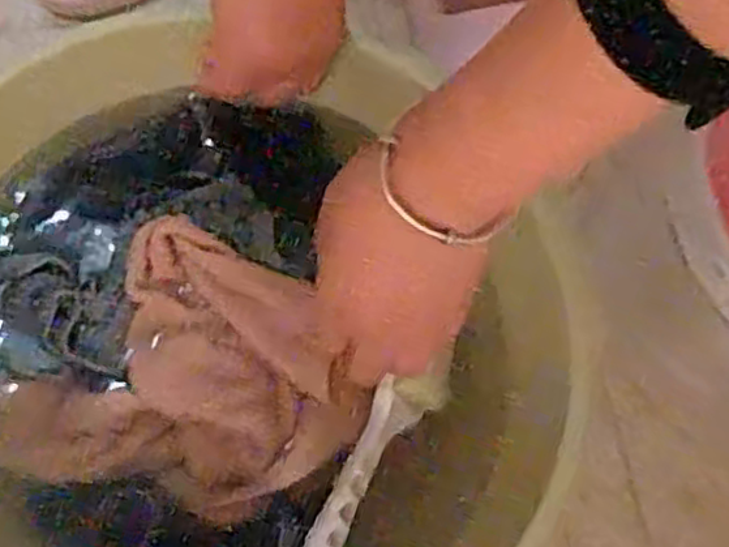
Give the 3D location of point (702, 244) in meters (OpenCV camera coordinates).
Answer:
(0.177, -0.014, 0.499)

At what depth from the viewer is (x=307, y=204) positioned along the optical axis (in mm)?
501

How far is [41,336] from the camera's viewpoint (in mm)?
463

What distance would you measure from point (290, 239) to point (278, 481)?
137 millimetres

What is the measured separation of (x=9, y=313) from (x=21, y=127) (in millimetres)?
213

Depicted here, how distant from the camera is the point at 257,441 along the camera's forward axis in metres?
0.464

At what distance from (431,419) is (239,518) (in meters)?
0.119

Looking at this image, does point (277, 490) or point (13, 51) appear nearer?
point (277, 490)

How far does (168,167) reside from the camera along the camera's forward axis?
0.496 metres

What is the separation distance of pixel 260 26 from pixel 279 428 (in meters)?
0.233

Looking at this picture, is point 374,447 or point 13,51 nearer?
point 374,447

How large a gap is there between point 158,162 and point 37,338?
124 mm

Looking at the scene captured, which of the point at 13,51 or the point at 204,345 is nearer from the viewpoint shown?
the point at 204,345

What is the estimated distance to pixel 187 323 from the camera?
47.5cm

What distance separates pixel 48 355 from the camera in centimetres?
46.2

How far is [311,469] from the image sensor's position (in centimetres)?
46.5

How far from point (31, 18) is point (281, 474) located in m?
0.409

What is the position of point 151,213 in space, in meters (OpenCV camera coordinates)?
(-0.123, -0.035, 0.490)

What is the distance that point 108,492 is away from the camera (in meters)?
0.453

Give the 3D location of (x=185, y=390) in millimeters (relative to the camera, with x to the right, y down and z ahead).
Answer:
(-99, 65, 467)

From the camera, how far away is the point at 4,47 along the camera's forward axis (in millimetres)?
628
